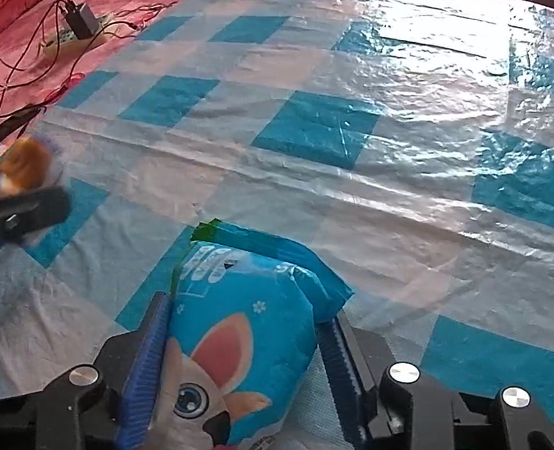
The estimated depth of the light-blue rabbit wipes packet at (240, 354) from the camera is 9.2 cm.
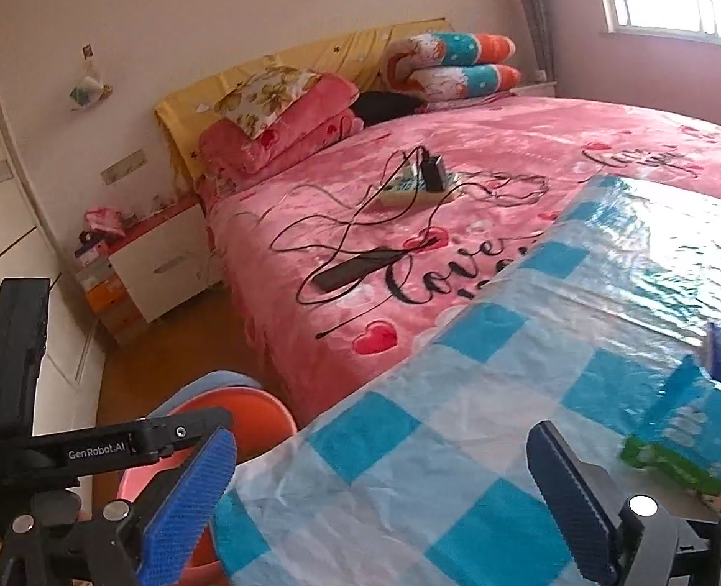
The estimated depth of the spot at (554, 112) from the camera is 131.3 cm.
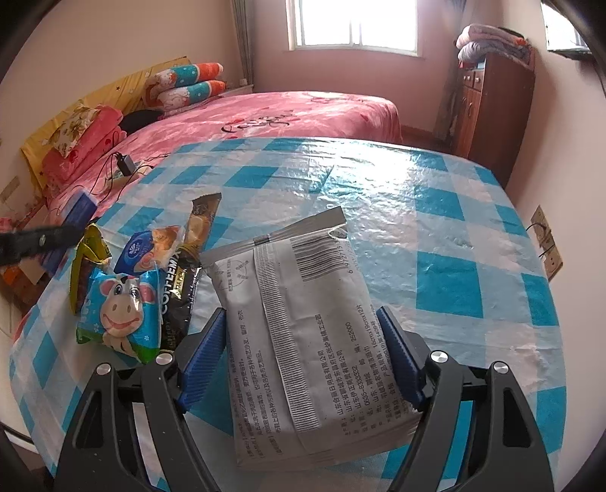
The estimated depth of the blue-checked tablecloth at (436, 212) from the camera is 21.1 cm.
